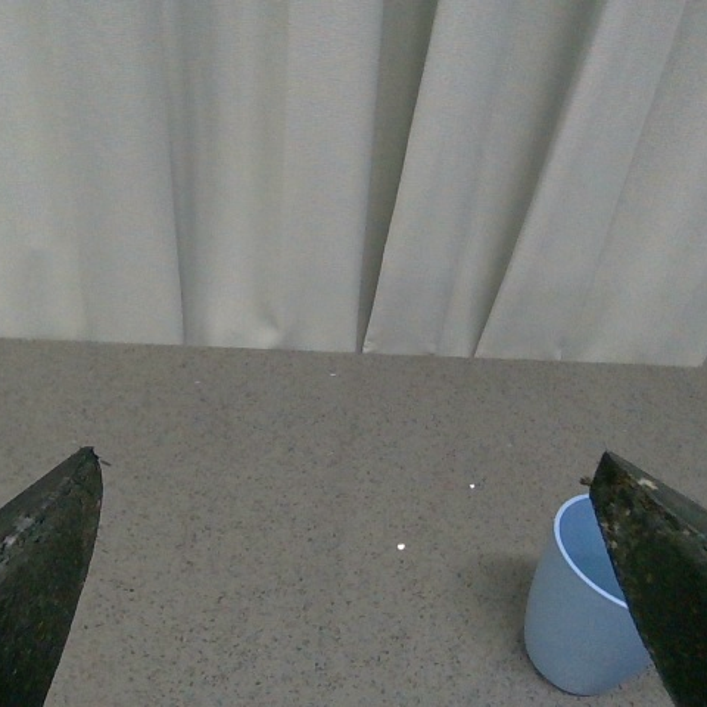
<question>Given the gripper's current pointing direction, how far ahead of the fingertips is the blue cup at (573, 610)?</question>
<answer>Roughly 123 millimeters ahead of the tips.</answer>
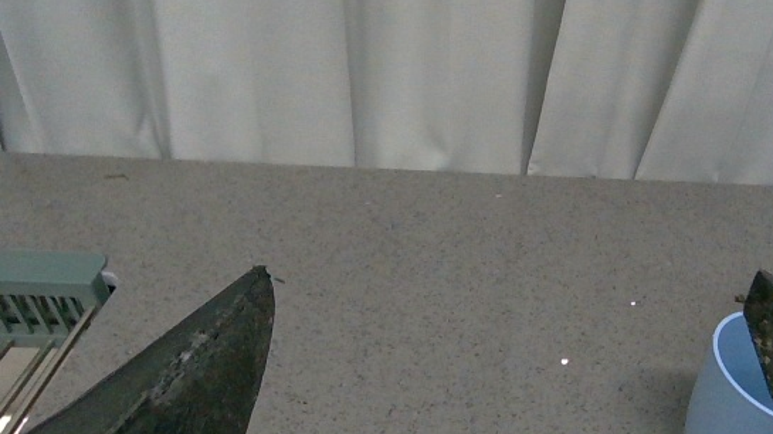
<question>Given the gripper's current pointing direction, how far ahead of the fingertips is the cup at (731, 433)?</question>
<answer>Roughly 122 millimeters ahead of the tips.</answer>
